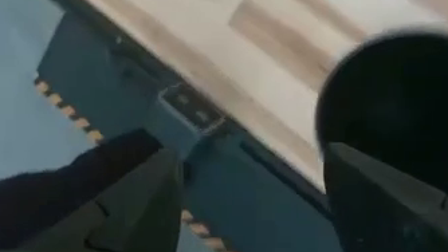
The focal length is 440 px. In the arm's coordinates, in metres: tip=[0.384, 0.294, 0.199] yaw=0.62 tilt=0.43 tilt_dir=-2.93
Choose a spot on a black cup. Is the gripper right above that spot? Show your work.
Black cup: pixel (423, 114)
Going straight down, the gripper lands at: (344, 56)
Offset right in the image: about 0.044 m
Offset up in the image: about -0.006 m
Image right, in the arm's axes = (cos(yaw), sin(yaw)) = (cos(0.62), sin(0.62)) = (0.814, 0.581)
Image up, in the arm's axes = (-sin(yaw), cos(yaw)) = (-0.581, 0.814)
Move = offset right * image right + offset up * image up = 0.044 * (0.814, 0.581) + (-0.006) * (-0.581, 0.814) = (0.039, 0.021) m
New position = tip + move = (0.384, 0.294) + (0.039, 0.021) = (0.423, 0.315) m
Length of the move = sqrt(0.039^2 + 0.021^2) = 0.044 m
Lined up (within 0.02 m)? 0.044 >= 0.02, so no
